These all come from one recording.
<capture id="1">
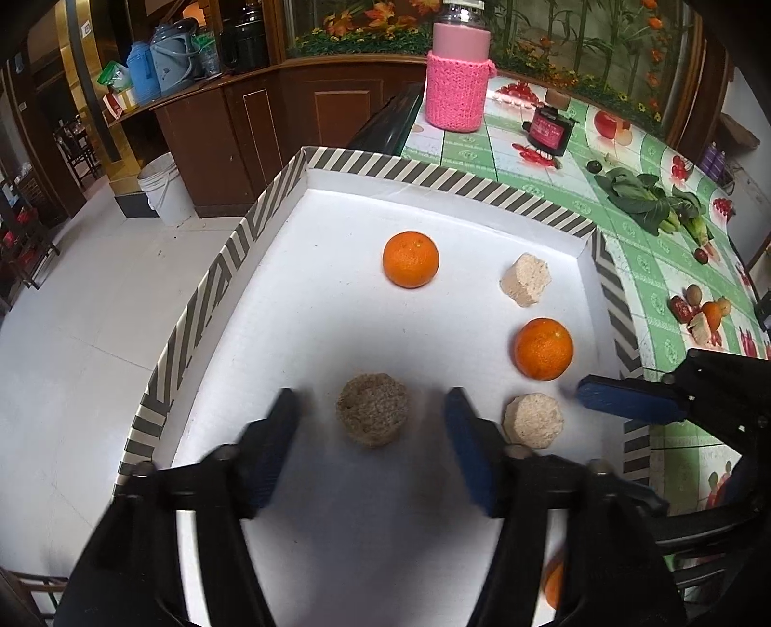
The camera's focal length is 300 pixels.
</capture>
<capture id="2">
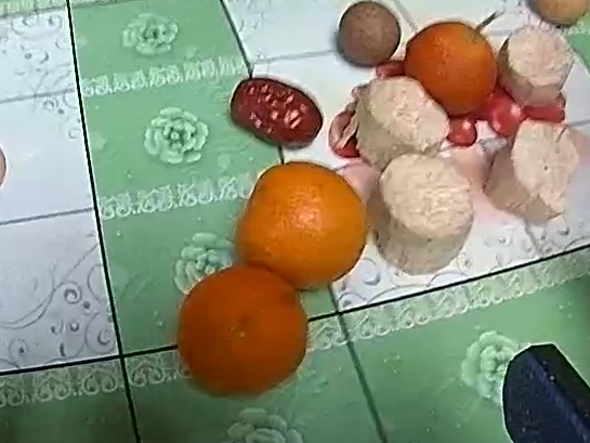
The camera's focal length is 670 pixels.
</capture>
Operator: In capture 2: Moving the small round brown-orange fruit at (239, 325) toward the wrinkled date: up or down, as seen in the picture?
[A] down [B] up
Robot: B
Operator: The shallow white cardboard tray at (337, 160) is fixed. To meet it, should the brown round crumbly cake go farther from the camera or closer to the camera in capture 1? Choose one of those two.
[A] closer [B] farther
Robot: B
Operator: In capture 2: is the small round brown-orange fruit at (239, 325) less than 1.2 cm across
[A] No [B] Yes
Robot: A
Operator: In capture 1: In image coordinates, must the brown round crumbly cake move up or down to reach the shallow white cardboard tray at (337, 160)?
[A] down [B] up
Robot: B
